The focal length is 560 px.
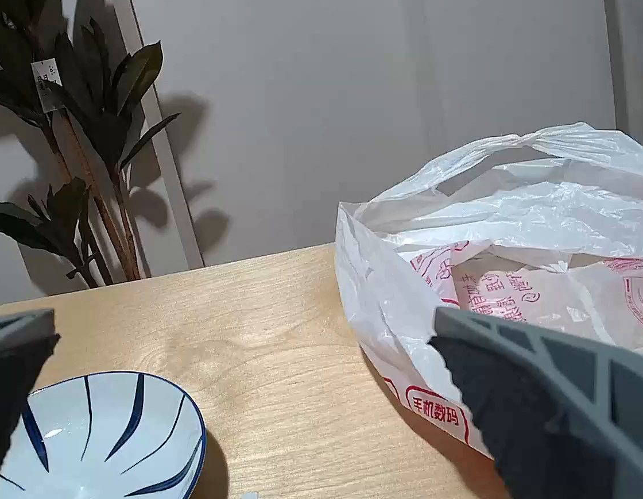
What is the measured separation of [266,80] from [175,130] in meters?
0.329

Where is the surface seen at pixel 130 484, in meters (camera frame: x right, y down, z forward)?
(-0.123, 0.158, 0.366)

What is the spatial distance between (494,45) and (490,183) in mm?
1105

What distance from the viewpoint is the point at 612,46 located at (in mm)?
1697

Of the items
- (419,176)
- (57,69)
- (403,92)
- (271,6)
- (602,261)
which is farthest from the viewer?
(403,92)

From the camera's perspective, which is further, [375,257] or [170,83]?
[170,83]

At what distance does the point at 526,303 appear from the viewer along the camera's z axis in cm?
44.7

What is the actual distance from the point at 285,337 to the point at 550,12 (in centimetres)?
135.6

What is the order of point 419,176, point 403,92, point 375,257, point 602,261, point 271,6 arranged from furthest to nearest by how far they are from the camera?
point 403,92, point 271,6, point 419,176, point 602,261, point 375,257

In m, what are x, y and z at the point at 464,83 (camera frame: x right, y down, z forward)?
(0.401, -0.446, 1.515)

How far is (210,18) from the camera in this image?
1561mm

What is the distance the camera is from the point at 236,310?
0.563 m

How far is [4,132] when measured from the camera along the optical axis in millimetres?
1467

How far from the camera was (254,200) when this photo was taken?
1.809 meters

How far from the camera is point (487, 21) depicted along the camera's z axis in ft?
4.769

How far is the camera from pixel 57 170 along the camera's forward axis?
1.524 m

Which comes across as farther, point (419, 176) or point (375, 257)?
point (419, 176)

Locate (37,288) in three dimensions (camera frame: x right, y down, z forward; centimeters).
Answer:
(-96.9, 15.4, 183.6)

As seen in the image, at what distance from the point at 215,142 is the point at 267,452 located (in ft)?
4.733

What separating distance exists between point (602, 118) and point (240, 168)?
3.558 ft

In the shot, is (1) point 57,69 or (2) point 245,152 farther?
(2) point 245,152

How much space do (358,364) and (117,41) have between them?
4.168 feet

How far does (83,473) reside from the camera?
384 mm
